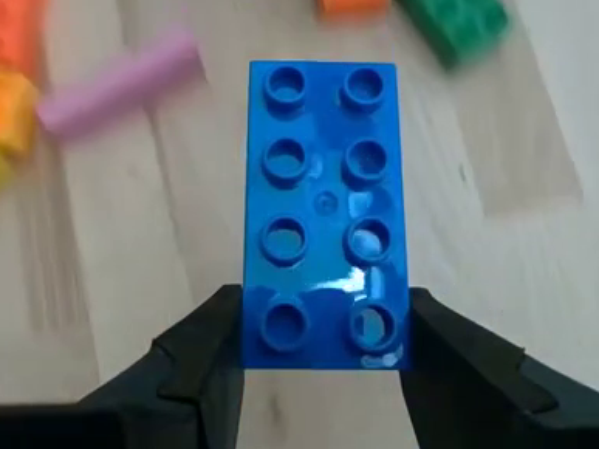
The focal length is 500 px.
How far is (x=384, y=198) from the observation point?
0.101 meters

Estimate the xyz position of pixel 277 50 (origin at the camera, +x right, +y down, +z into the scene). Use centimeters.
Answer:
(-1.1, -8.6, 24.7)

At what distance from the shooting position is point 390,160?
0.103 m

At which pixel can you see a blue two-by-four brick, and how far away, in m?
(324,186), 0.101 m

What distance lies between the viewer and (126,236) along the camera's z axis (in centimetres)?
23.0

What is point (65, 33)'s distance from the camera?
0.807 feet

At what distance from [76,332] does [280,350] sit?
0.166 metres

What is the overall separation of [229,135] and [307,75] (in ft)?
0.451

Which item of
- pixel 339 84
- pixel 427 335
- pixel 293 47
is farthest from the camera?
pixel 293 47

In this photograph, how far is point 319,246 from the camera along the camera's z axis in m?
0.098

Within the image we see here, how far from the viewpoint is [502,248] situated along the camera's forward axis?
0.234 m

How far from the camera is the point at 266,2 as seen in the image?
0.252m

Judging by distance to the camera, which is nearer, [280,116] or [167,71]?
[280,116]

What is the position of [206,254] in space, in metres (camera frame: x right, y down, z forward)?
(-0.043, 0.014, 0.230)

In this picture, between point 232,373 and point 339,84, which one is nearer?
point 232,373

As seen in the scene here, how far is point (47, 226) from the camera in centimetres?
23.0

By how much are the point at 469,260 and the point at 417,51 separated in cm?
10.5

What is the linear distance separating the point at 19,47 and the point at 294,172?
19.5cm
